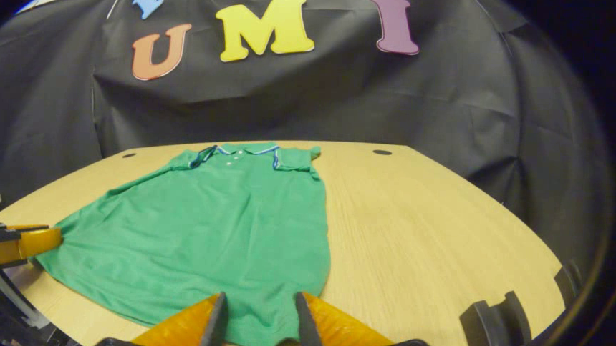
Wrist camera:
Looking at this photo, what's the depth of the spot at pixel (x=342, y=208)?
[A] 79mm
[B] 609mm
[C] 309mm
[D] 156mm
[C] 309mm

Depth reading at the spot at pixel (x=369, y=46)?
[A] 1112mm
[B] 3579mm
[C] 1995mm
[D] 619mm
[D] 619mm

Determine whether the spot at pixel (x=225, y=251) is positioned at a distance of less than 330mm from the camera.
[A] No
[B] Yes
[B] Yes

I'm wondering how far the spot at pixel (x=205, y=129) is from the spot at pixel (x=113, y=76).
[A] 321mm
[B] 88mm
[C] 168mm
[D] 611mm
[D] 611mm

Which is the closer of the two, the spot at pixel (x=124, y=240) or the spot at pixel (x=422, y=157)?
[A] the spot at pixel (x=124, y=240)
[B] the spot at pixel (x=422, y=157)
[A] the spot at pixel (x=124, y=240)

Give me the depth of the spot at pixel (x=205, y=129).
[A] 797mm
[B] 433mm
[A] 797mm

distance camera the spot at pixel (x=113, y=76)
[A] 683mm
[B] 1163mm
[A] 683mm

